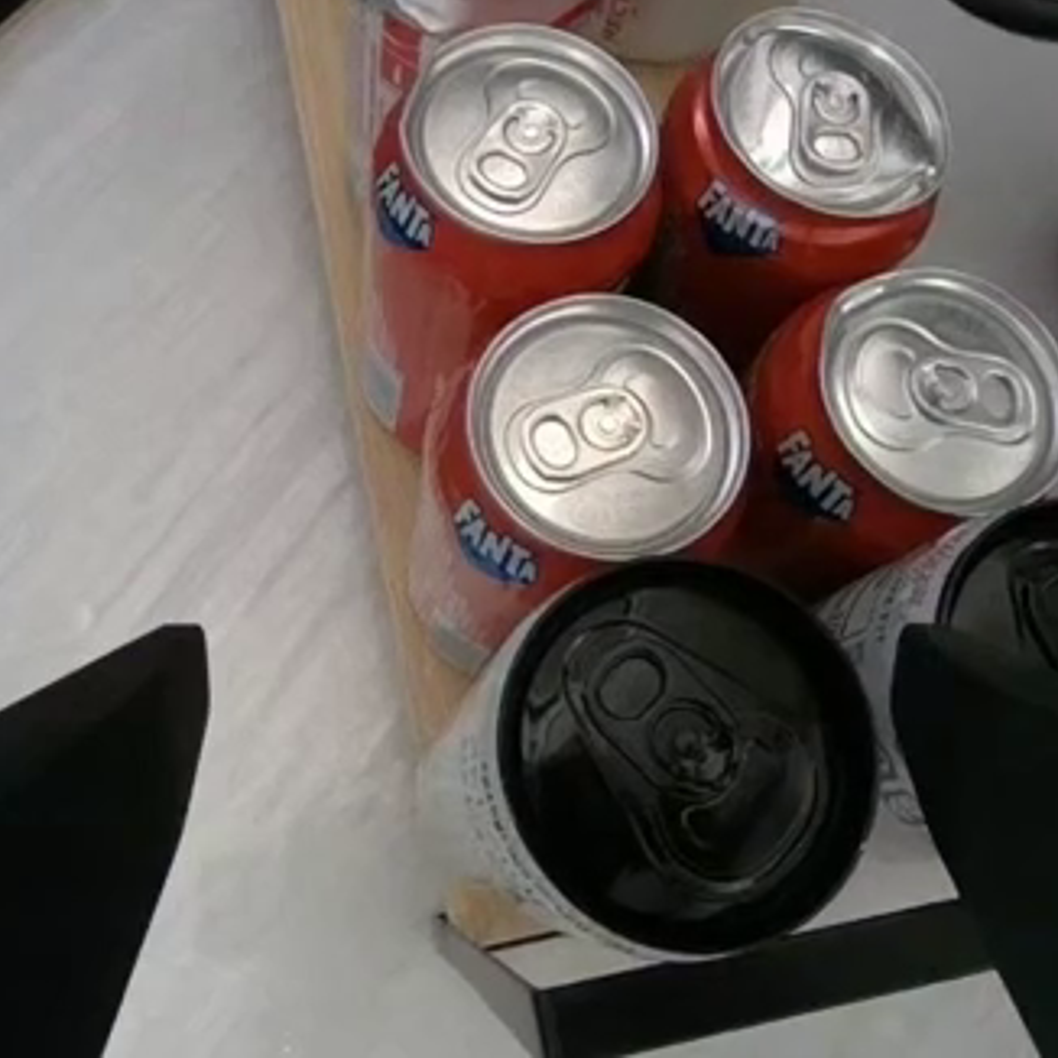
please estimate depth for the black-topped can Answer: Roughly 147 mm
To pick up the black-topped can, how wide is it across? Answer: Roughly 54 mm
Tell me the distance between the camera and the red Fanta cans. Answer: Roughly 195 mm
